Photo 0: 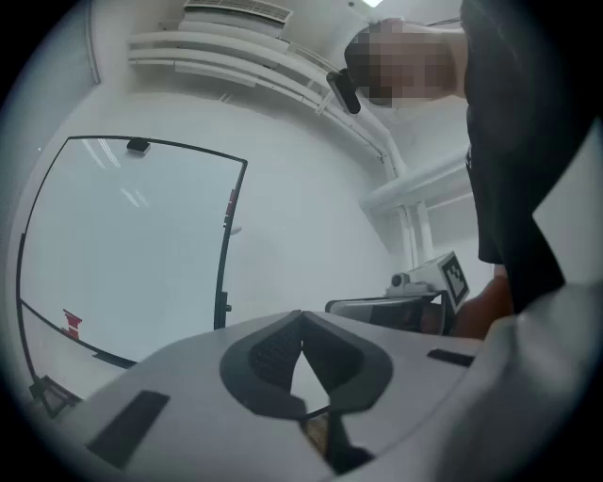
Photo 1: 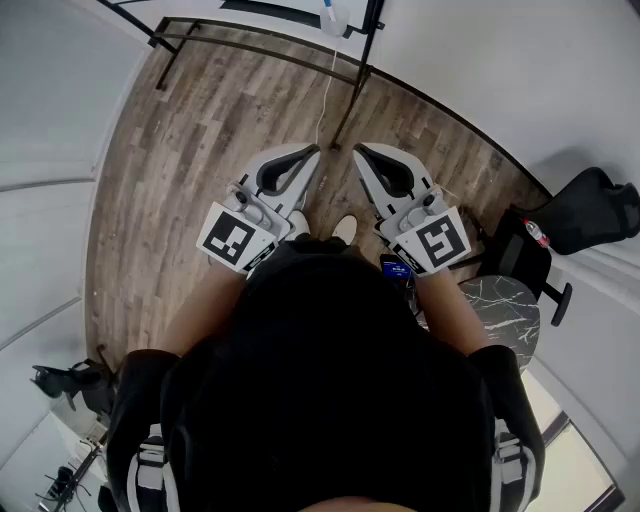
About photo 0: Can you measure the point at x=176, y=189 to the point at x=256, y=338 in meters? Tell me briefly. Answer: I get 0.64 m.
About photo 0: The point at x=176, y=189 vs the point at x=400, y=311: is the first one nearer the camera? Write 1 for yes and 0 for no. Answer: 0
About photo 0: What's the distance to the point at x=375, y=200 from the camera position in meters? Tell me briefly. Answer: Looks like 1.37 m.
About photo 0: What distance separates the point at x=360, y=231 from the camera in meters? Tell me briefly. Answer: It's 1.44 m away.
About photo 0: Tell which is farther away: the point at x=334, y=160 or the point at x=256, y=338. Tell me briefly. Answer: the point at x=334, y=160
